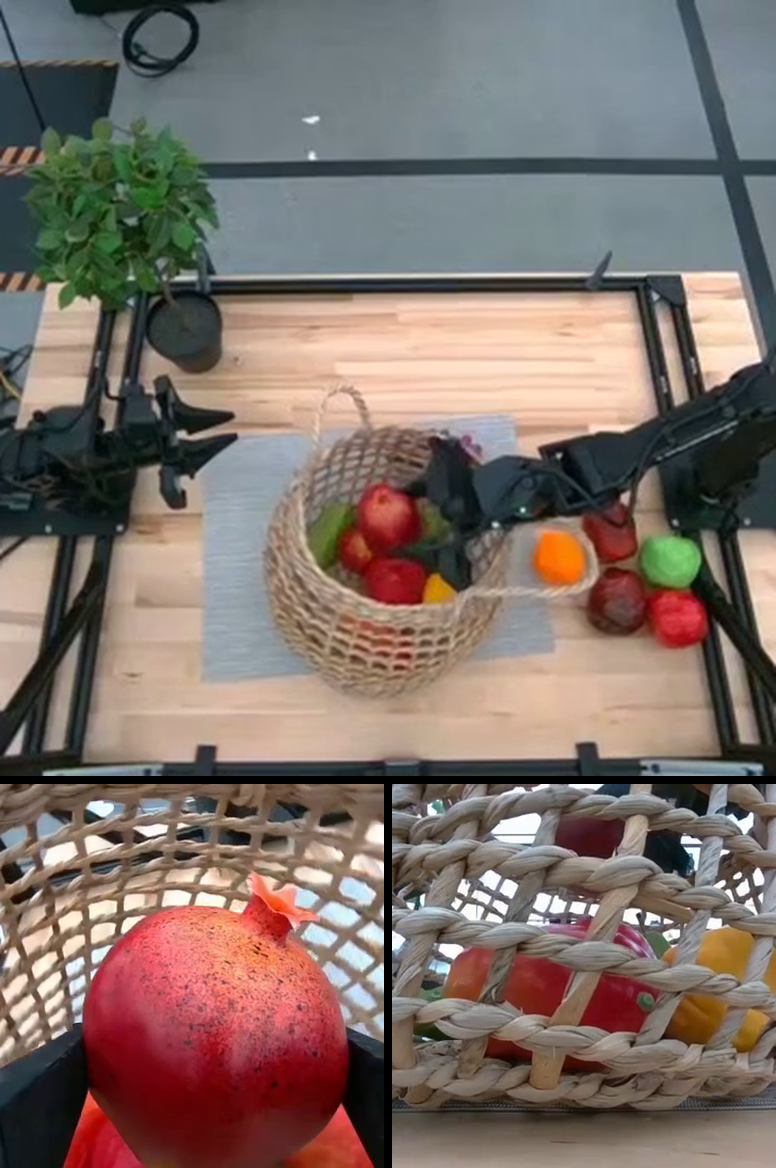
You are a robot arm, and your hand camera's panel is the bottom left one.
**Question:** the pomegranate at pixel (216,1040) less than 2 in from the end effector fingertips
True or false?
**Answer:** True.

